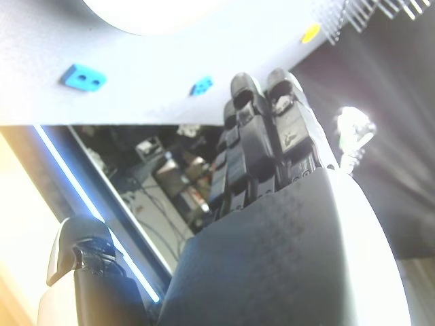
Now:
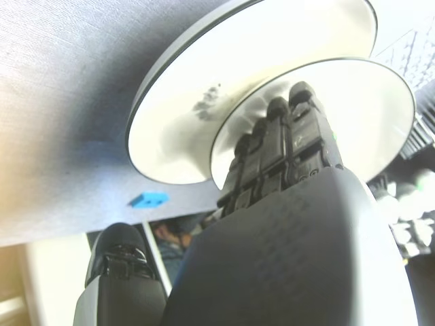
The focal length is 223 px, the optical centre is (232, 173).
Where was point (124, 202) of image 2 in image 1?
[53, 74]
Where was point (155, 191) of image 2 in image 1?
[89, 63]
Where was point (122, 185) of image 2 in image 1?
[46, 37]
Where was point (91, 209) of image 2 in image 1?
[15, 77]
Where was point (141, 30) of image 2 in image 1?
out of view
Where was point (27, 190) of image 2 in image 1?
out of view
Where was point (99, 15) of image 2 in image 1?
out of view
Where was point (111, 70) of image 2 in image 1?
out of view
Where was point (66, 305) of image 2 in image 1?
[16, 235]
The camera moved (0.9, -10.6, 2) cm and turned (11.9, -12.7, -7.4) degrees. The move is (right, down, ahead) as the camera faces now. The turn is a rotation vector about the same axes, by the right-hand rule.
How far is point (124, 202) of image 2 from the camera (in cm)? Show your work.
Same point in image 1: (53, 74)
Lens distortion: small
Corrected for the turn = (53, 74) rotated by (-11.9, 12.7, 7.4) degrees = (140, 119)
Disparity in y = 119 - 202 = -83 px
Pixels from centre = 119 - 173 = -54 px
Depth = (focal length * move down - pixels from centre * move ahead) / disparity = (223 * (-10.6) - (-54) * 2) / (-83) = (-2363.8 - (-108)) / (-83) = -2255.8 / (-83) = 27.2 cm
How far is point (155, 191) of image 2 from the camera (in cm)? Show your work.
Same point in image 1: (89, 63)
Lens distortion: small
Corrected for the turn = (89, 63) rotated by (-11.9, 12.7, 7.4) degrees = (168, 112)
Disparity in y = 112 - 191 = -79 px
Pixels from centre = 112 - 173 = -61 px
Depth = (focal length * move down - pixels from centre * move ahead) / disparity = (223 * (-10.6) - (-61) * 2) / (-79) = (-2363.8 - (-122)) / (-79) = -2241.8 / (-79) = 28.4 cm
